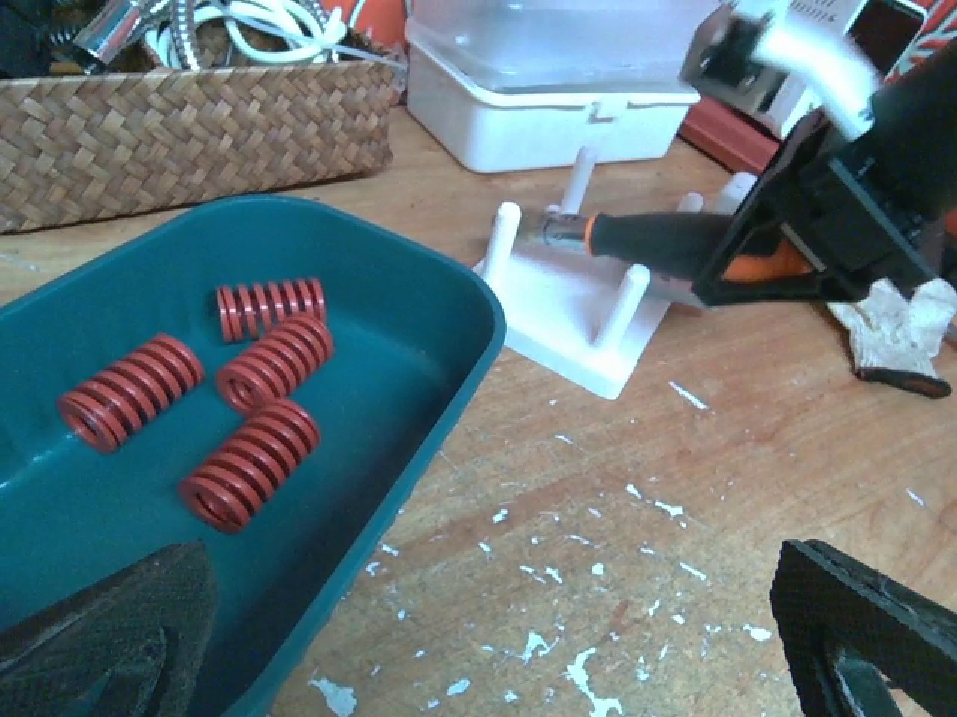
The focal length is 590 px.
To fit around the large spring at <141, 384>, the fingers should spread 0.028 m.
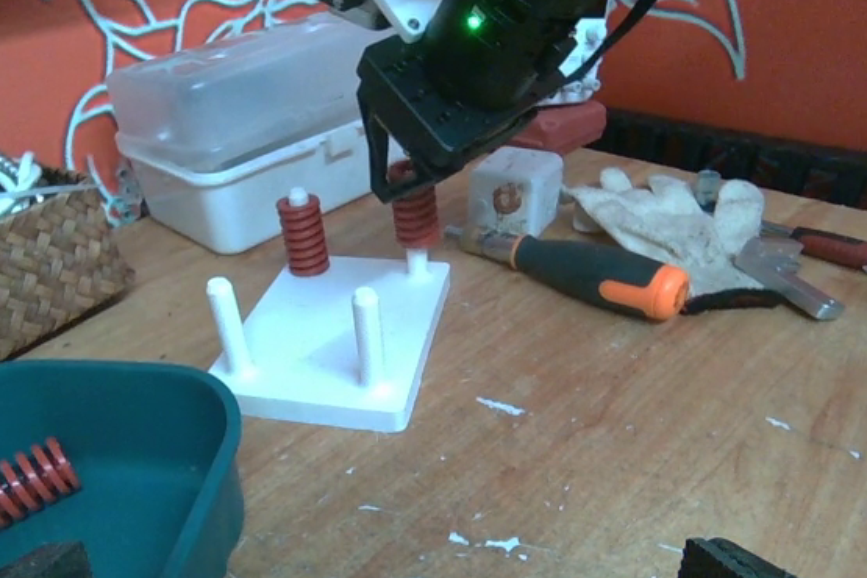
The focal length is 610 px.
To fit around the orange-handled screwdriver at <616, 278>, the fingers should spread 0.035 m.
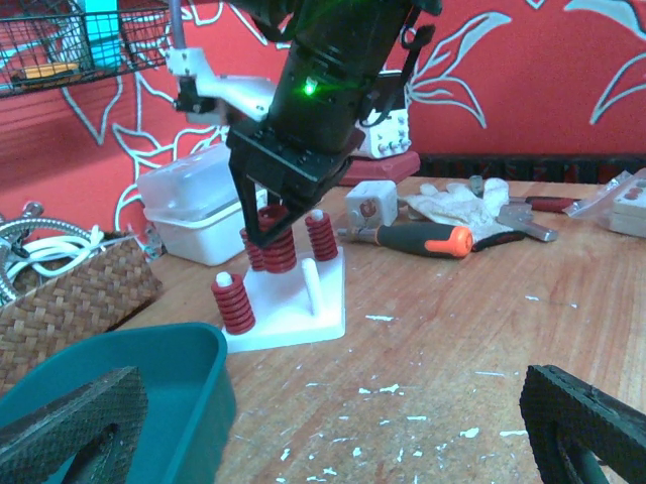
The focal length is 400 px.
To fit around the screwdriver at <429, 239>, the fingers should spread 0.033 m.
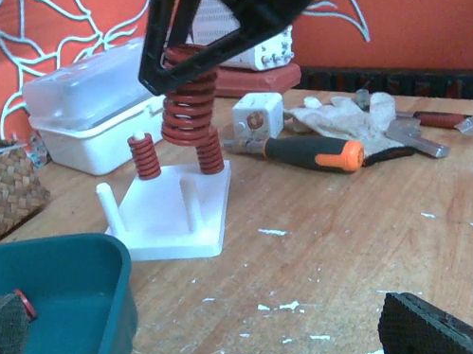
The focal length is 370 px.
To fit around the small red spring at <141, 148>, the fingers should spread 0.029 m.
